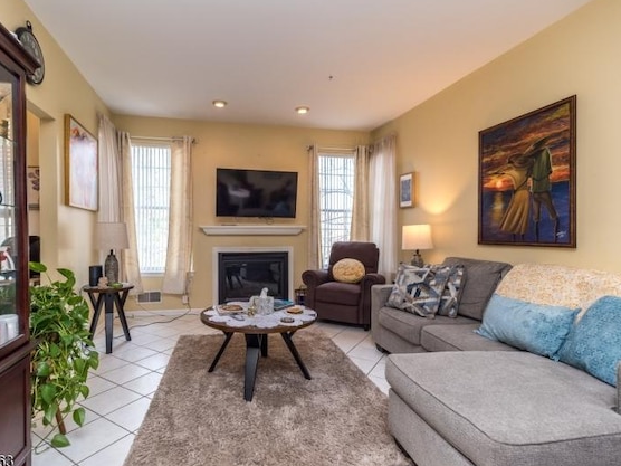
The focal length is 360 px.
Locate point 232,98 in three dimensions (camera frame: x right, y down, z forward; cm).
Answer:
(-87, -151, 406)

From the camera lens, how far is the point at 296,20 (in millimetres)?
2530

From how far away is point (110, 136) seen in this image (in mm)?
4199

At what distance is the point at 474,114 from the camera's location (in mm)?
3391

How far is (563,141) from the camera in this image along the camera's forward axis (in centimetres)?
255

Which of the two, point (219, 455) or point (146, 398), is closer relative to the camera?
point (219, 455)

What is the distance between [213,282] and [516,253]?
3.66 meters

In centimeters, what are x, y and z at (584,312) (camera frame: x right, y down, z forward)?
(153, 44, 202)

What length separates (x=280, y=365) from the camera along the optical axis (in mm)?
3027

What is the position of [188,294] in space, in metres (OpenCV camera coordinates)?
(-1.65, 0.83, 4.86)

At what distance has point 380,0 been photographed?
2.30 metres

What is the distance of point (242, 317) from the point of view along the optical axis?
2.76 m

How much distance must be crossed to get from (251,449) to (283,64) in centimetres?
294

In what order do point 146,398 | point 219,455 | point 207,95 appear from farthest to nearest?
point 207,95
point 146,398
point 219,455

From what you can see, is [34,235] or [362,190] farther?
[362,190]

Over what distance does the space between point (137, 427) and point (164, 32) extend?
268 centimetres

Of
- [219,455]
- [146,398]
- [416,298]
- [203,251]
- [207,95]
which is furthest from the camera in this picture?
[203,251]

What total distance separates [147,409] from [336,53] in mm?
2972

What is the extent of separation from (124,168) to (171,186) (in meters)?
0.59

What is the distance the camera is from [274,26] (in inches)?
102

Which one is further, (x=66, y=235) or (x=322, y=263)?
(x=322, y=263)

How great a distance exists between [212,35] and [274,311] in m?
2.20

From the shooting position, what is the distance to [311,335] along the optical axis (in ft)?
12.7
